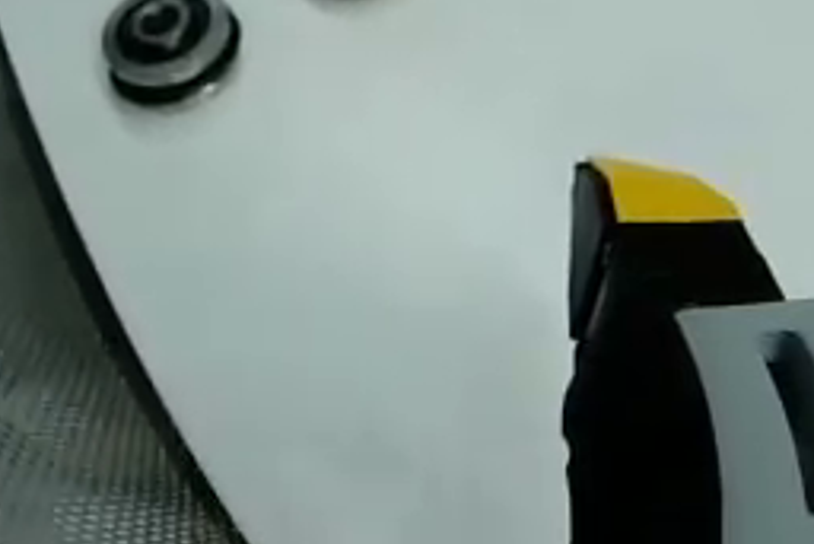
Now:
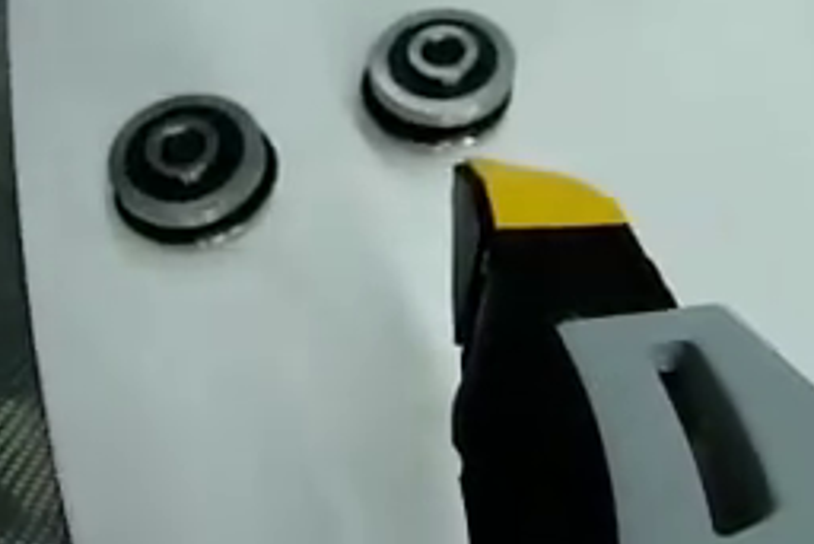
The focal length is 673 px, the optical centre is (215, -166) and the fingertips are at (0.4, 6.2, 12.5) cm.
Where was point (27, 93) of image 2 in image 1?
[9, 11]
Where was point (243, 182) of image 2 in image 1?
[214, 40]
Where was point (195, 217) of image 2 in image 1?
[181, 73]
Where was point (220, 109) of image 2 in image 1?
out of view
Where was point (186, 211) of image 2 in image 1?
[172, 69]
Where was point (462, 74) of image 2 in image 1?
out of view
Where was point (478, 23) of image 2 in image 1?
out of view
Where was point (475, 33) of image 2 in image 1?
out of view
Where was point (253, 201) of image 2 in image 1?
[226, 54]
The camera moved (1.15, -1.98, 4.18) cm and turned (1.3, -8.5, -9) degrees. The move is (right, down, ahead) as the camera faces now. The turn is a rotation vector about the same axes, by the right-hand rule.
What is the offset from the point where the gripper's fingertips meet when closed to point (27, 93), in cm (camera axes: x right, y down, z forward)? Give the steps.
Same point in image 1: (9, 11)
Lens distortion: too large to triangulate
Estimated depth ≈ 21.0 cm
Right of the camera ≈ -6.4 cm
Down from the camera ≈ 8.8 cm
Offset = (right, down, depth) - fingertips = (-6.4, 8.8, 21.0) - (0.4, 6.2, 12.5) = (-6.8, 2.6, 8.5) cm
Would the fingertips close on that exact spot? no
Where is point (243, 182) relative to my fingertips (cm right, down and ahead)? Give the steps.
Same point in image 1: (214, 40)
Lens distortion: too large to triangulate
Estimated depth ≈ 14.7 cm
Right of the camera ≈ 0.7 cm
Down from the camera ≈ 8.4 cm
Offset = (right, down, depth) - fingertips = (0.7, 8.4, 14.7) - (0.4, 6.2, 12.5) = (0.3, 2.2, 2.2) cm
Would the fingertips close on that exact spot? no
